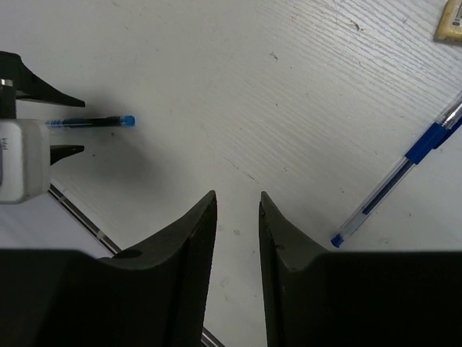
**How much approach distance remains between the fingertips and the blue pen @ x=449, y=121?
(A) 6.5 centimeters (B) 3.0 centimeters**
(A)

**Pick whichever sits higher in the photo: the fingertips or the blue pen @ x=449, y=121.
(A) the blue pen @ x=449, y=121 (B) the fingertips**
(A)

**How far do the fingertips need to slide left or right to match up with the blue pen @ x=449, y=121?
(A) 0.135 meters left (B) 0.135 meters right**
(B)

